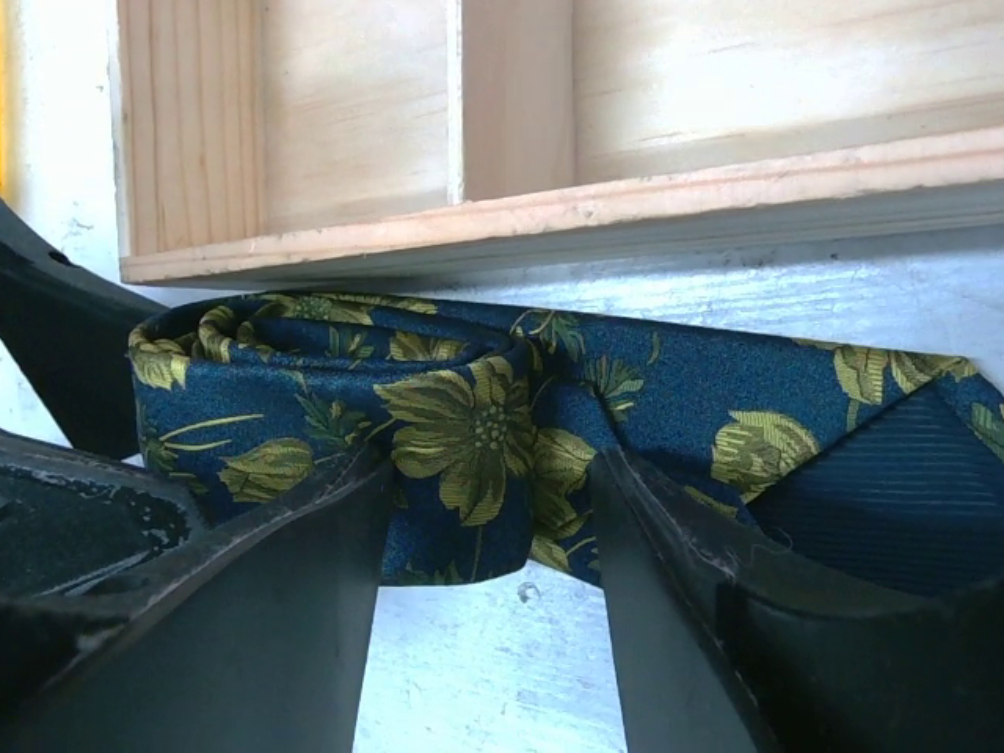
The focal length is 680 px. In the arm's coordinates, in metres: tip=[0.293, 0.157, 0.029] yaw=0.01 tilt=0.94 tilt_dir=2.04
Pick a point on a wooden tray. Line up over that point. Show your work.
Wooden tray: at (364, 137)
Spot straight below the gripper: (491, 458)
Offset right in the image: about -0.057 m
Offset up in the image: about 0.084 m
Image right, in the arm's axes = (cos(yaw), sin(yaw)) = (cos(0.01), sin(0.01)) = (1.000, 0.010)
Image up, in the arm's axes = (-sin(yaw), cos(yaw)) = (-0.010, 1.000)
Move = offset right * image right + offset up * image up = -0.057 * (1.000, 0.010) + 0.084 * (-0.010, 1.000) = (-0.058, 0.083) m
Target = tip + move = (0.293, 0.157) + (-0.058, 0.083) = (0.235, 0.240) m
Length of the move = sqrt((-0.058)^2 + 0.083^2) = 0.101 m
Lined up already (within 0.02 m)? 0.101 >= 0.02, so no
